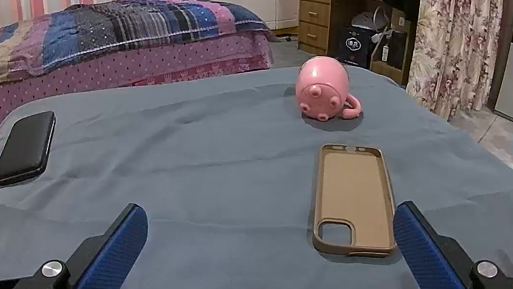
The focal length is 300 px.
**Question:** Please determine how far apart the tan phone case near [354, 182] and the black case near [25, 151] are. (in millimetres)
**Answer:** 411 millimetres.

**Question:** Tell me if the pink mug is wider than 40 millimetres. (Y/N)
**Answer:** Y.

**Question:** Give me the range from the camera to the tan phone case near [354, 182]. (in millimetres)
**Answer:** 298 millimetres.

